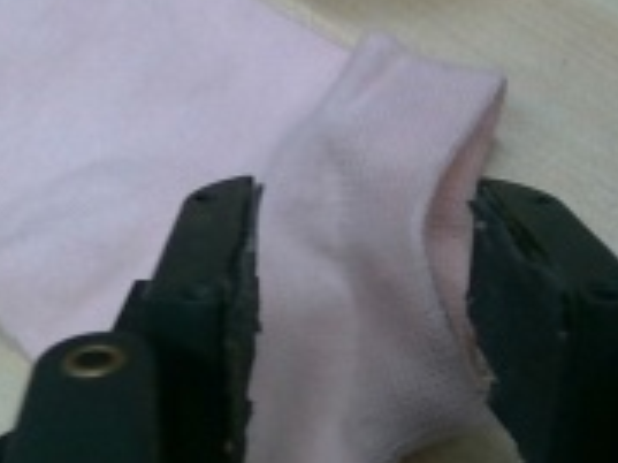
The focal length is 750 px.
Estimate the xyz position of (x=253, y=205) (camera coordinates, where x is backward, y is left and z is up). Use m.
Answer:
(-0.095, 0.007, 0.003)

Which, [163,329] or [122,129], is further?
[122,129]

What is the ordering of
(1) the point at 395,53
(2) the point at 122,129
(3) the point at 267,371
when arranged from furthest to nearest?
(2) the point at 122,129, (1) the point at 395,53, (3) the point at 267,371

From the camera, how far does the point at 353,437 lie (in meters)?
0.111

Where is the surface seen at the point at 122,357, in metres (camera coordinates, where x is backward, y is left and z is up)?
(-0.069, 0.017, -0.011)

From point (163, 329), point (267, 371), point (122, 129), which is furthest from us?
point (122, 129)

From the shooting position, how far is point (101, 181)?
0.464 ft

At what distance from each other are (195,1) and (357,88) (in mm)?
51

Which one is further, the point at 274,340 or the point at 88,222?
the point at 88,222

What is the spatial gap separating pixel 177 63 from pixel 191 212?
0.223ft

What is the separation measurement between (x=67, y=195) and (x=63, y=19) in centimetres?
4.0

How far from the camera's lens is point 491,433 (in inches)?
4.15

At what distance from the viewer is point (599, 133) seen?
0.133 meters

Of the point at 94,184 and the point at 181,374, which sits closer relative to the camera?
the point at 181,374

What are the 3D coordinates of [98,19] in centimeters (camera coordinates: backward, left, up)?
(-15.3, 4.4, 4.4)

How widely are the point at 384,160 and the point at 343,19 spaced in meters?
0.051

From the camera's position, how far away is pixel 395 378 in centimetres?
10.1

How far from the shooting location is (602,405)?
0.238 ft

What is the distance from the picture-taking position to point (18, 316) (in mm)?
135

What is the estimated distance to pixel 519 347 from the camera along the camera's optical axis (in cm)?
8.2

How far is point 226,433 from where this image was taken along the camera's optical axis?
0.074m

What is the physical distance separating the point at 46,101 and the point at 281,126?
0.050 meters
